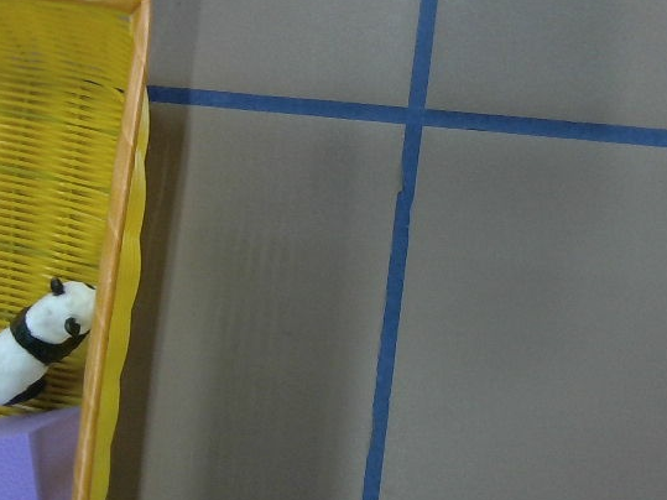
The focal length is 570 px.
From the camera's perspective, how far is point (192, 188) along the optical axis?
35.9 cm

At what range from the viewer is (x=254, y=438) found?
358 millimetres

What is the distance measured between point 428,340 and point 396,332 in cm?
2.0

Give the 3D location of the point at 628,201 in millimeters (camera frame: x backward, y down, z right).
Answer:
(-325, -28, 170)

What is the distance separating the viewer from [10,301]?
0.367 m

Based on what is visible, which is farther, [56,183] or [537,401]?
[56,183]

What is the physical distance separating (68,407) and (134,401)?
0.038 meters

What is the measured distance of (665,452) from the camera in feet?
1.067

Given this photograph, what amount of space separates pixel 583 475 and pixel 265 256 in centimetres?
22.8

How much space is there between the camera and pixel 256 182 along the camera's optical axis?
35.4 centimetres

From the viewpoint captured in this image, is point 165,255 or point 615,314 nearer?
point 615,314

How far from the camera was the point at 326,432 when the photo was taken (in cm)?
35.2

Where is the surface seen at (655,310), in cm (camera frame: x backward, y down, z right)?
(-32.4, 3.5, 18.5)

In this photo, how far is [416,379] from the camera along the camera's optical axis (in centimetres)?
34.4

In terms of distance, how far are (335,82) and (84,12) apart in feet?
0.465

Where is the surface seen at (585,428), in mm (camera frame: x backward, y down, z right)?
(-331, 104, 147)

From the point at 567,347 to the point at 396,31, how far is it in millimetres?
213

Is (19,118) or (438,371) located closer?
(438,371)

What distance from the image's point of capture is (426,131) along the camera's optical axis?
340 millimetres

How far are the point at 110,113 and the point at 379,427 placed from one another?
0.253 metres

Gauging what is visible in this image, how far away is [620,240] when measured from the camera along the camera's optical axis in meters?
0.326
